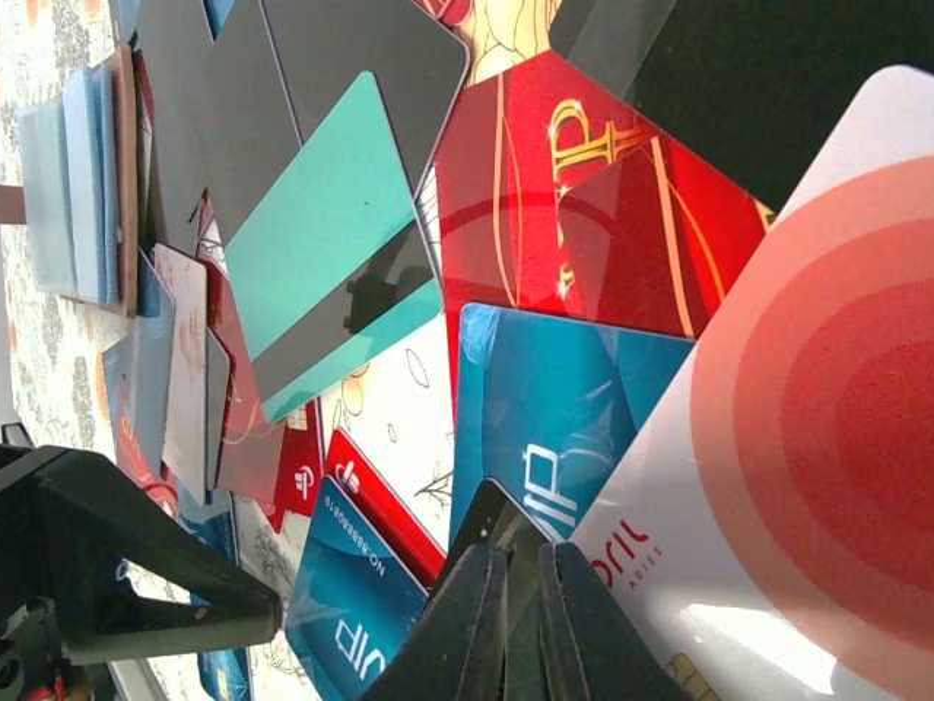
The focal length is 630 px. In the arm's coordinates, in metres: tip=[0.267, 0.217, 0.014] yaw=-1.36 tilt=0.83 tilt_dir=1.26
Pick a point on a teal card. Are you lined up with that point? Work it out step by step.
Teal card: pixel (324, 254)
Going straight down, the gripper lands at: (532, 579)
Gap right in the picture ≈ -0.071 m
Gap up in the picture ≈ 0.055 m
Picture right, in the arm's axes = (cos(yaw), sin(yaw)) = (cos(-1.36), sin(-1.36)) = (0.209, -0.978)
Picture up, in the arm's axes = (-sin(yaw), cos(yaw)) = (0.978, 0.209)
Move = gap right · picture right + gap up · picture up = -0.071 · (0.209, -0.978) + 0.055 · (0.978, 0.209) = (0.039, 0.081) m
New position = tip + move = (0.267, 0.217) + (0.039, 0.081) = (0.306, 0.298) m
Distance to move = √(0.039² + 0.081²) = 0.090 m
Lined up (within 0.02 m)? 0.090 ≥ 0.02, so no
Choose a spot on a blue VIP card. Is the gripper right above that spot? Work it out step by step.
Blue VIP card: pixel (561, 378)
Going straight down, the gripper lands at: (532, 579)
Gap right in the picture ≈ 0.000 m
Gap up in the picture ≈ 0.031 m
Picture right, in the arm's axes = (cos(yaw), sin(yaw)) = (cos(-1.36), sin(-1.36)) = (0.209, -0.978)
Picture up, in the arm's axes = (-sin(yaw), cos(yaw)) = (0.978, 0.209)
Move = gap right · picture right + gap up · picture up = 0.000 · (0.209, -0.978) + 0.031 · (0.978, 0.209) = (0.030, 0.006) m
New position = tip + move = (0.267, 0.217) + (0.030, 0.006) = (0.297, 0.223) m
Distance to move = √(0.030² + 0.006²) = 0.031 m
Lined up (within 0.02 m)? 0.031 ≥ 0.02, so no
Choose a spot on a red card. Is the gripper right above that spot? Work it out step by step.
Red card: pixel (540, 130)
Going straight down, the gripper lands at: (532, 579)
Gap right in the picture ≈ -0.004 m
Gap up in the picture ≈ 0.069 m
Picture right, in the arm's axes = (cos(yaw), sin(yaw)) = (cos(-1.36), sin(-1.36)) = (0.209, -0.978)
Picture up, in the arm's axes = (-sin(yaw), cos(yaw)) = (0.978, 0.209)
Move = gap right · picture right + gap up · picture up = -0.004 · (0.209, -0.978) + 0.069 · (0.978, 0.209) = (0.067, 0.018) m
New position = tip + move = (0.267, 0.217) + (0.067, 0.018) = (0.334, 0.235) m
Distance to move = √(0.067² + 0.018²) = 0.069 m
Lined up (within 0.02 m)? 0.069 ≥ 0.02, so no
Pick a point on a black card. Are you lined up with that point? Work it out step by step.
Black card: pixel (742, 73)
Going straight down, the gripper lands at: (532, 579)
Gap right in the picture ≈ 0.030 m
Gap up in the picture ≈ 0.069 m
Picture right, in the arm's axes = (cos(yaw), sin(yaw)) = (cos(-1.36), sin(-1.36)) = (0.209, -0.978)
Picture up, in the arm's axes = (-sin(yaw), cos(yaw)) = (0.978, 0.209)
Move = gap right · picture right + gap up · picture up = 0.030 · (0.209, -0.978) + 0.069 · (0.978, 0.209) = (0.074, -0.015) m
New position = tip + move = (0.267, 0.217) + (0.074, -0.015) = (0.341, 0.202) m
Distance to move = √(0.074² + (-0.015)²) = 0.076 m
Lined up (within 0.02 m)? 0.076 ≥ 0.02, so no
